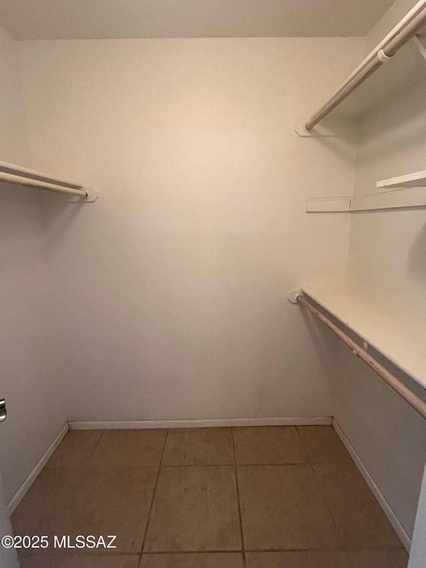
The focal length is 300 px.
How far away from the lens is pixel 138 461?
1694mm

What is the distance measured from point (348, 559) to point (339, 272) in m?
1.29

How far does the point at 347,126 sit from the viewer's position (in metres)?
1.59

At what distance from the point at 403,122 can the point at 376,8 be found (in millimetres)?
532

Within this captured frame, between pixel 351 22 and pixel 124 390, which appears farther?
pixel 124 390

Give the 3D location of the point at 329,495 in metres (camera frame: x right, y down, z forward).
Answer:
(0.56, 1.02, 1.47)

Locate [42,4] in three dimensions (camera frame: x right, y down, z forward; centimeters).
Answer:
(-71, -116, 127)

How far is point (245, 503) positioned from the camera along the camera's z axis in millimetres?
1441

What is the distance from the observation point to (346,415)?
178cm

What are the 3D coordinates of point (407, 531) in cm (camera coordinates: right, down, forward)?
(80, 101, 125)

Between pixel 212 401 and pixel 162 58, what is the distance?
76.1 inches

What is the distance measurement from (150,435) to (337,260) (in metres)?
1.55

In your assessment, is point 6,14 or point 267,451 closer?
point 6,14

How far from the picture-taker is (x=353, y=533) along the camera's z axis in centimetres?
131

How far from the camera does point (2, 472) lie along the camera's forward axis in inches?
54.6

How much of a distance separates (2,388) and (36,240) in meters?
0.77

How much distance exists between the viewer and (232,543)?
127cm

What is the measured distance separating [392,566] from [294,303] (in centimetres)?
117

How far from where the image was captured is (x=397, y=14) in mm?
1248

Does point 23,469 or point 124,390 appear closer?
point 23,469

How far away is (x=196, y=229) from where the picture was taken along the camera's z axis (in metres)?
1.69
